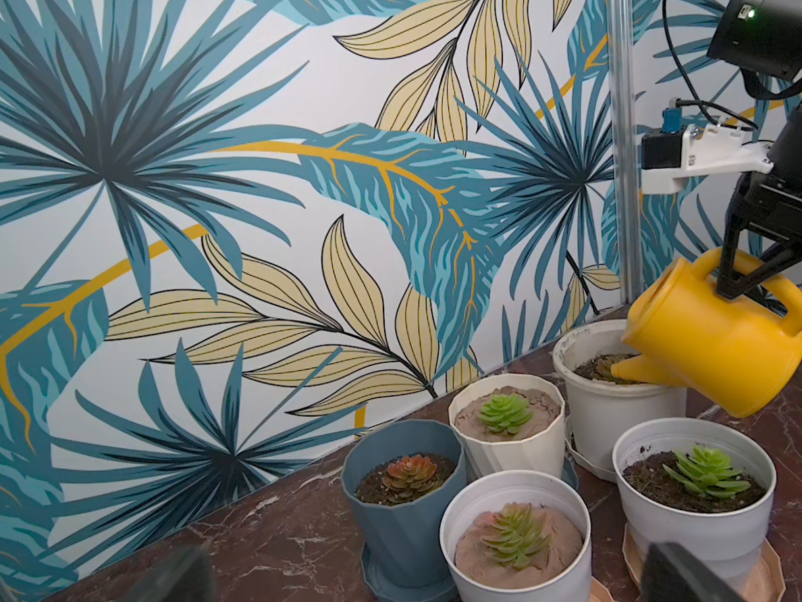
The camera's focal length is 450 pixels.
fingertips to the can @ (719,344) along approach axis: 27.6 centimeters
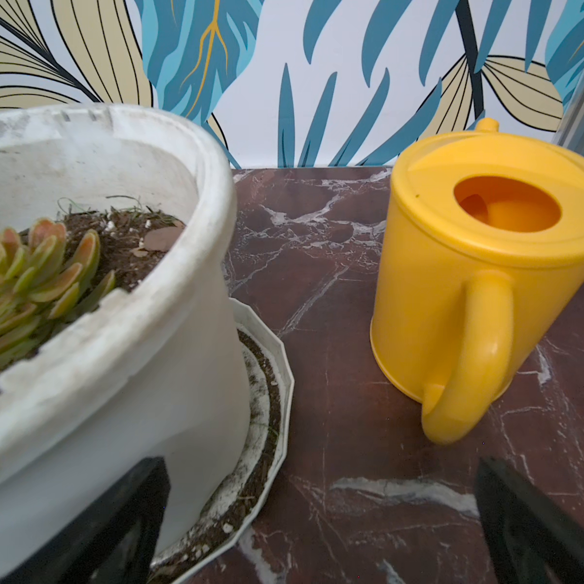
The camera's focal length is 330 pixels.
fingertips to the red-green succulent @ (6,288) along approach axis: 3.5 centimeters
